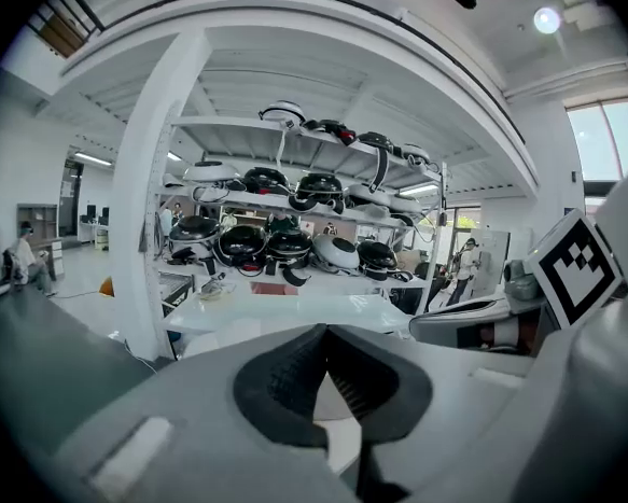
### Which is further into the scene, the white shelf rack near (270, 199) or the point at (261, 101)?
point at (261, 101)

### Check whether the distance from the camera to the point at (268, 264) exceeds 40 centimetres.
Yes

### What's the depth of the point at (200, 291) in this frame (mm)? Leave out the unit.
1189

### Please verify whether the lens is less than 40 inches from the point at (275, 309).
No

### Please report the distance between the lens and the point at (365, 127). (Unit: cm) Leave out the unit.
184.2

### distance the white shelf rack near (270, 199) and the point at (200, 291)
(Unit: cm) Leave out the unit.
100.8

